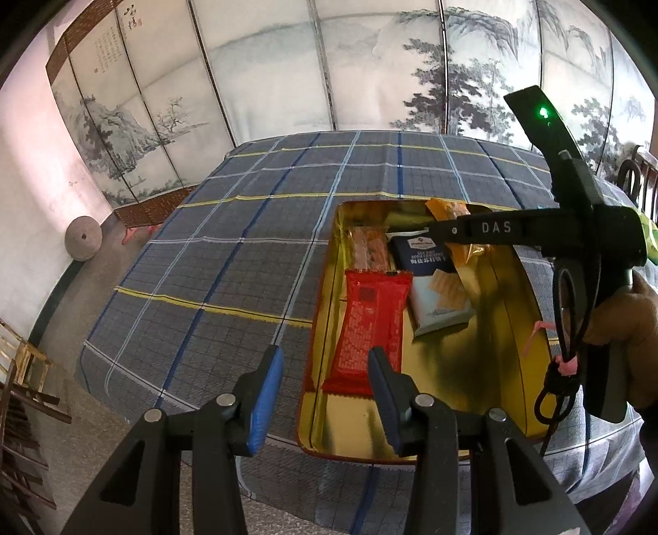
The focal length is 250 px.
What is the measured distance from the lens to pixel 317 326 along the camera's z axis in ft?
0.574

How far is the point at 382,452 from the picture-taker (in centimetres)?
14.8

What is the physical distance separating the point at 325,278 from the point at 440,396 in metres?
0.133

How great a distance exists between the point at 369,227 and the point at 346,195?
4.44 inches

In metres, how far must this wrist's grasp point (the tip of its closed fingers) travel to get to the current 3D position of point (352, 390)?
0.067

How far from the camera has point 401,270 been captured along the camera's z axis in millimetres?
233

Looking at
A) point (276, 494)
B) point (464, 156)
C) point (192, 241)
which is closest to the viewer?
point (276, 494)

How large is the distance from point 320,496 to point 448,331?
0.171 meters

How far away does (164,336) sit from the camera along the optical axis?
243 millimetres

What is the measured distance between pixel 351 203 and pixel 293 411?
0.208 meters

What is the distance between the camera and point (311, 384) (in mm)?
161

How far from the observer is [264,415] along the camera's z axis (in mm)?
76

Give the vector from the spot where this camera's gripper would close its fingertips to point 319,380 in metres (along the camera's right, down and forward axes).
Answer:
(-0.003, 0.039, 0.052)

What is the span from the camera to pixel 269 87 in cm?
83.1

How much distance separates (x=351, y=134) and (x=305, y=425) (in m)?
0.622

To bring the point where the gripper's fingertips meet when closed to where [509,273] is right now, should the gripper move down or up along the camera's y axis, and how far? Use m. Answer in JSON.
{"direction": "up", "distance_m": 0.045}

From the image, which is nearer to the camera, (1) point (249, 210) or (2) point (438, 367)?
(2) point (438, 367)

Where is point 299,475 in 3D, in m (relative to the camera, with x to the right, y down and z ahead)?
(-0.018, 0.140, 0.145)

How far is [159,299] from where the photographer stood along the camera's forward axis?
11.14 inches

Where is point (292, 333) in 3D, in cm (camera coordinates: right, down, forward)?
(-2.9, 4.5, 22.6)

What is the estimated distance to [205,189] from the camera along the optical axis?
46.8cm

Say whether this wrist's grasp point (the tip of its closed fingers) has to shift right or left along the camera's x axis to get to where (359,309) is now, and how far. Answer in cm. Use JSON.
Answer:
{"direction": "right", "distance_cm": 2.9}

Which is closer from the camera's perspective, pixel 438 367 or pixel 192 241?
pixel 438 367

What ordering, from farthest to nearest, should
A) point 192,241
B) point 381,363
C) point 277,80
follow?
point 277,80 → point 192,241 → point 381,363

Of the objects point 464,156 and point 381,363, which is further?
point 464,156

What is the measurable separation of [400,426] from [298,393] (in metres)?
0.139

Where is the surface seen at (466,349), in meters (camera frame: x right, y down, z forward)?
(0.123, 0.056, 0.188)
